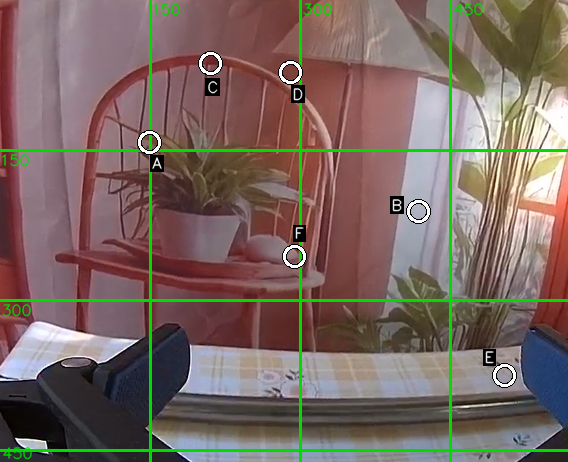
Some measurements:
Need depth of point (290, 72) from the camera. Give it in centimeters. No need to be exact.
80 cm
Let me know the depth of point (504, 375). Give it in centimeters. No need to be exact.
60 cm
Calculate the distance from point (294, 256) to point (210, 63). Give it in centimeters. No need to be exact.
34 cm
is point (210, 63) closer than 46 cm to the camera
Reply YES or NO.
NO
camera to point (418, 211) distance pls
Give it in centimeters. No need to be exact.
87 cm
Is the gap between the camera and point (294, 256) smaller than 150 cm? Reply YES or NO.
YES
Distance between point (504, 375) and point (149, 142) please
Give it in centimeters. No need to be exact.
61 cm
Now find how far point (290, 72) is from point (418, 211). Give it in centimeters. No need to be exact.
30 cm
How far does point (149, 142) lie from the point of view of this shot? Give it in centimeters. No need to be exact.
83 cm
